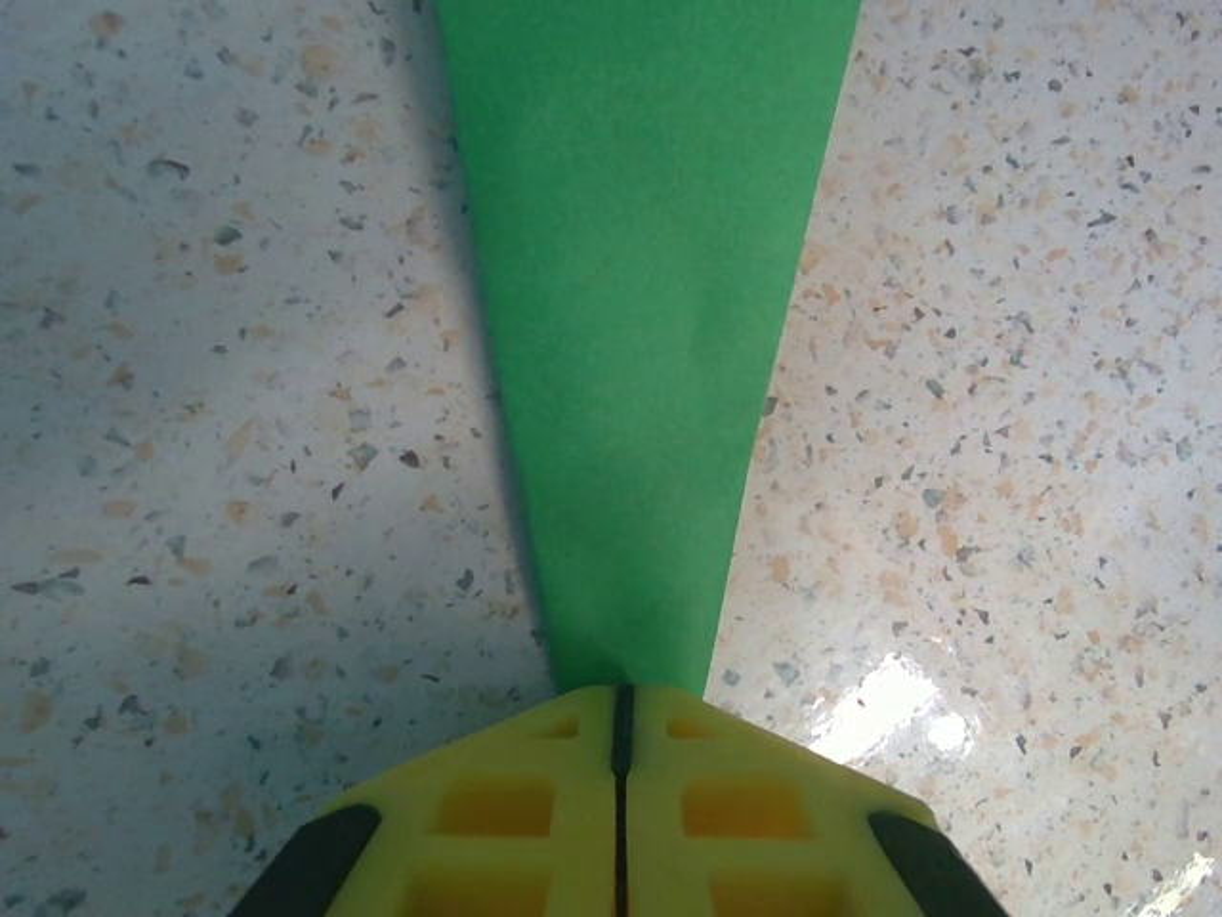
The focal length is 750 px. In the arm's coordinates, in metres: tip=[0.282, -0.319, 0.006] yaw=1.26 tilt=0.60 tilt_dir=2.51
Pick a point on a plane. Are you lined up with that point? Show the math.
Plane: pixel (640, 325)
Where the gripper would land if lowered vertically: (617, 726)
Gap right in the image ≈ 0.003 m
Gap up in the image ≈ 0.052 m
Image right, in the arm's axes = (cos(yaw), sin(yaw)) = (cos(1.26), sin(1.26)) = (0.306, 0.952)
Image up, in the arm's axes = (-sin(yaw), cos(yaw)) = (-0.952, 0.306)
Move = gap right × image right + gap up × image up = 0.003 × (0.306, 0.952) + 0.052 × (-0.952, 0.306) = (-0.049, 0.019) m
Goal = tip + move = (0.282, -0.319) + (-0.049, 0.019) = (0.233, -0.300) m
Distance to move = √((-0.049)² + 0.019²) = 0.053 m
Lined up (within 0.02 m)? 0.053 ≥ 0.02, so no
